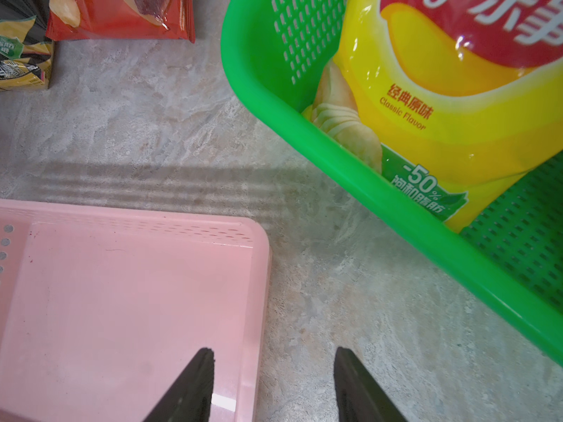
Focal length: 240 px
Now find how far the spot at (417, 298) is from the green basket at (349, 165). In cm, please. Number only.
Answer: 13.8
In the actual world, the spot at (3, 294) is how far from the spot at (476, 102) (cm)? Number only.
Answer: 46.9
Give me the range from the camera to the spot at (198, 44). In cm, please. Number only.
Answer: 29.3
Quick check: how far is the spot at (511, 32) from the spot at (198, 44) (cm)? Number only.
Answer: 29.9
